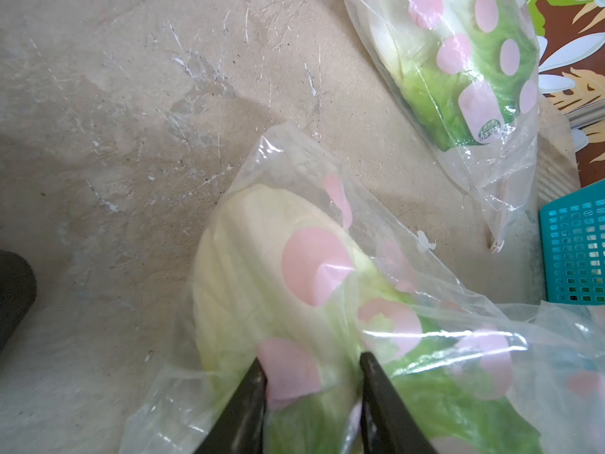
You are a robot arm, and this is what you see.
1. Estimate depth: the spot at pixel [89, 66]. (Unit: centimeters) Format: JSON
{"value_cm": 13.9}
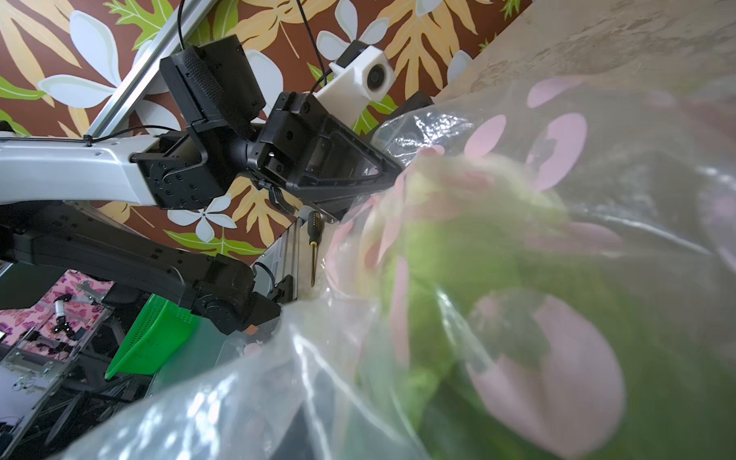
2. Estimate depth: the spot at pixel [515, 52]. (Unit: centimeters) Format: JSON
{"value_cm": 48.1}
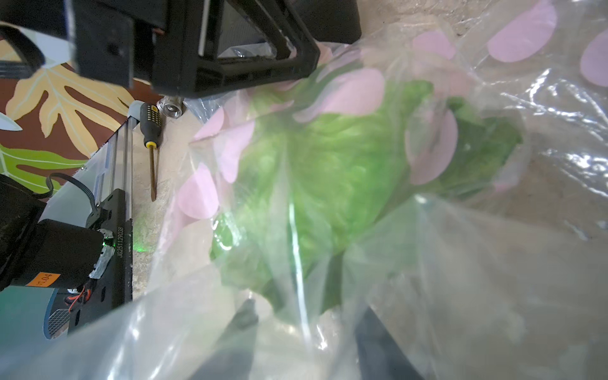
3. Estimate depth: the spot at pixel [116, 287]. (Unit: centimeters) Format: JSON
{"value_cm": 22.8}
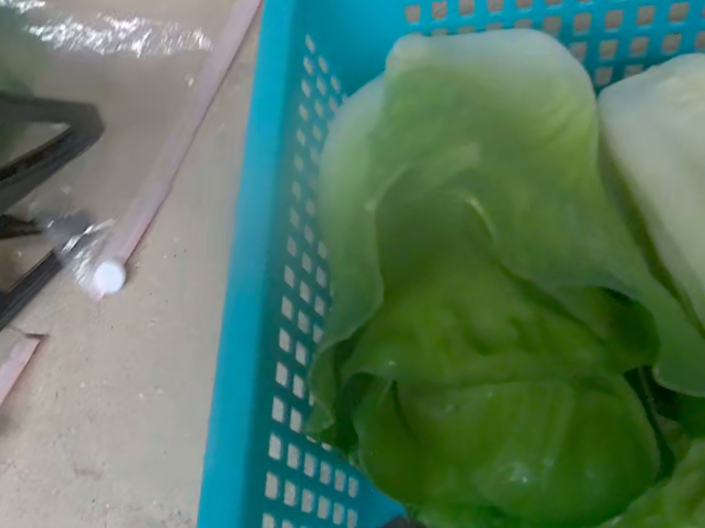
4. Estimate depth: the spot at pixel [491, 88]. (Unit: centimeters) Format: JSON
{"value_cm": 23.7}
